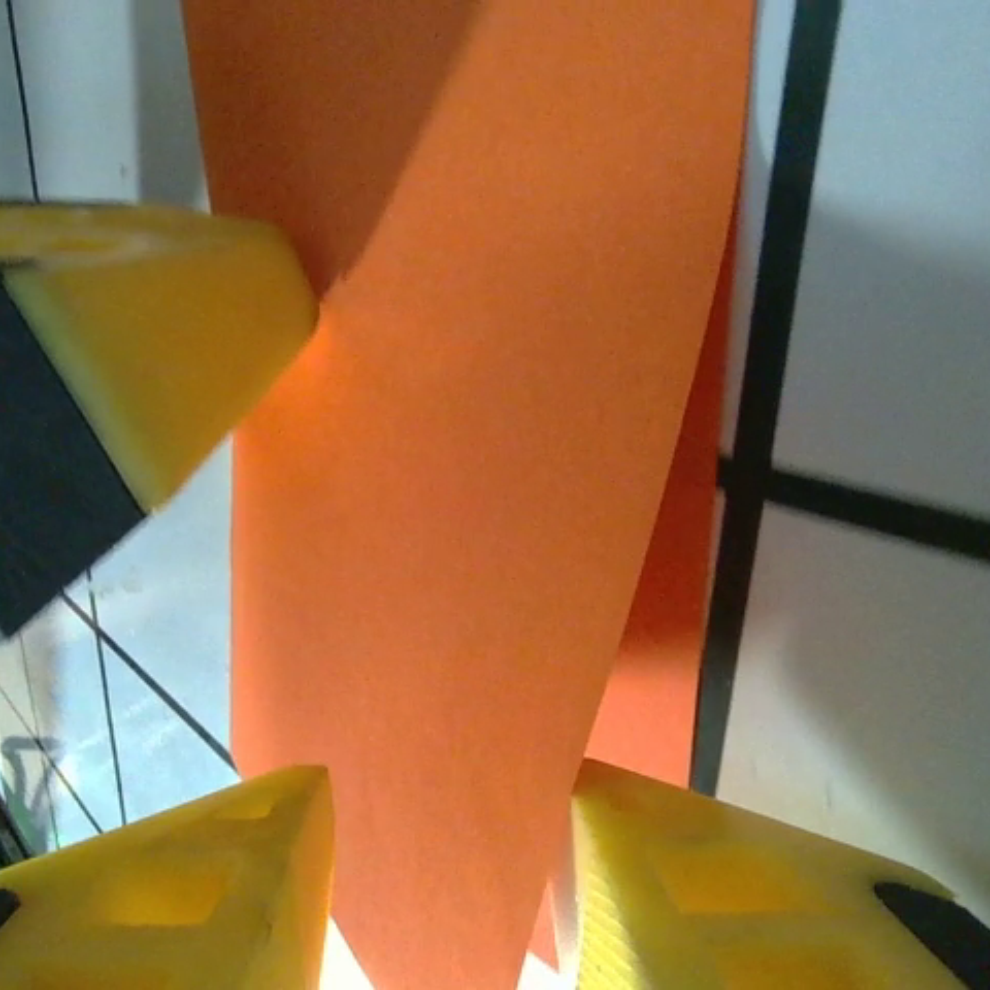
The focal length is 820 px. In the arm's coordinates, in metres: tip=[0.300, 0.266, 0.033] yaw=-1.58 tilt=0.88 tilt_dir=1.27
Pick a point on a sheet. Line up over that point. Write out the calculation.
Sheet: pixel (460, 516)
Where the gripper would land: (551, 742)
Gap right in the picture ≈ -0.016 m
Gap up in the picture ≈ 0.028 m
Picture right, in the arm's axes = (cos(yaw), sin(yaw)) = (cos(-1.58), sin(-1.58)) = (-0.009, -1.000)
Picture up, in the arm's axes = (-sin(yaw), cos(yaw)) = (1.000, -0.009)
Move = gap right × picture right + gap up × picture up = -0.016 × (-0.009, -1.000) + 0.028 × (1.000, -0.009) = (0.028, 0.016) m
Target = tip + move = (0.300, 0.266) + (0.028, 0.016) = (0.328, 0.282) m
Distance to move = √(0.028² + 0.016²) = 0.032 m
Lined up before the move (within 0.02 m)? 0.032 ≥ 0.02, so no
